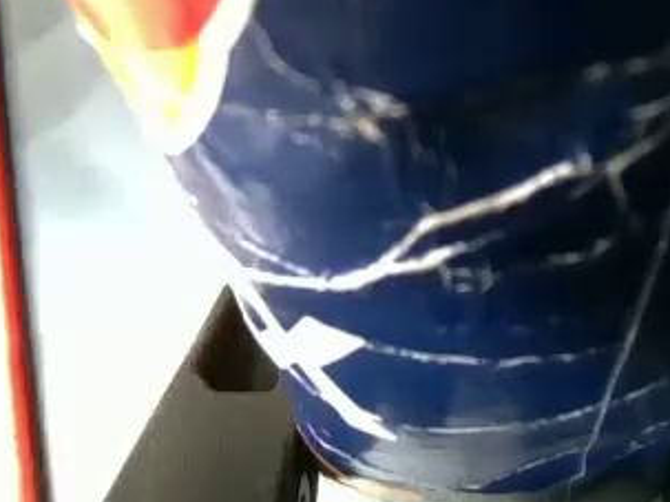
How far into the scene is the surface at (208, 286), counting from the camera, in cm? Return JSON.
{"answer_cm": 22.0}
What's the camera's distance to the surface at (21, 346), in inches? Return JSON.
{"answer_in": 8.9}
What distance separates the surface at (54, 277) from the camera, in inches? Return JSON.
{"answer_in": 9.2}
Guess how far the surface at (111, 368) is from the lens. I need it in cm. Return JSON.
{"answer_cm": 21.6}
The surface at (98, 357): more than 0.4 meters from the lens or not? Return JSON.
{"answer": false}
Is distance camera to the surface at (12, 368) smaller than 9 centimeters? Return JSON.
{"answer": false}
